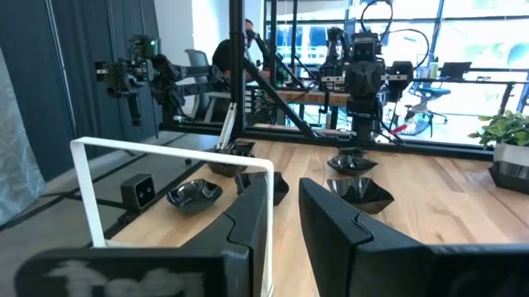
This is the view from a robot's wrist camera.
The wavy-edged black plate located at (193,196) is located 35.3 centimetres from the end effector's fingertips.
